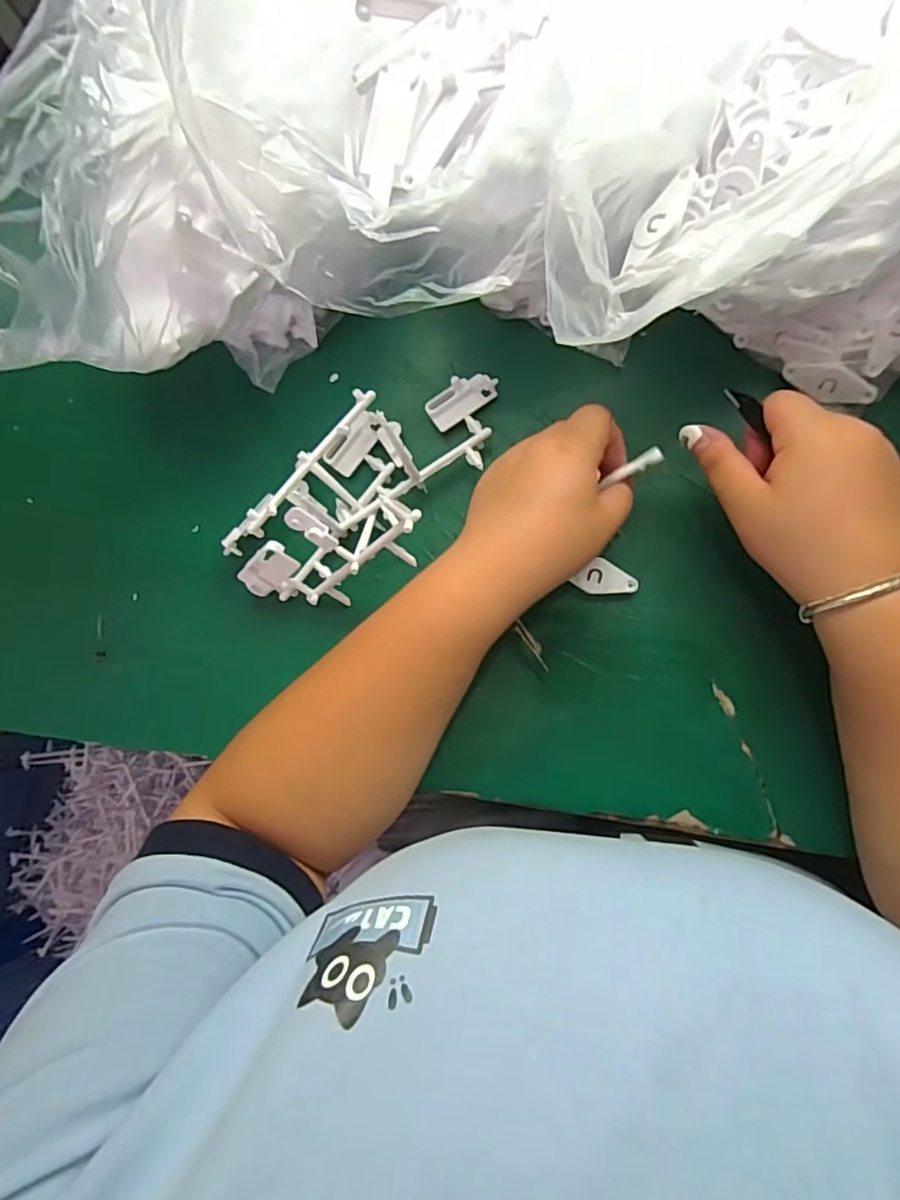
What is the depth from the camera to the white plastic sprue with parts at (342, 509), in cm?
37.1
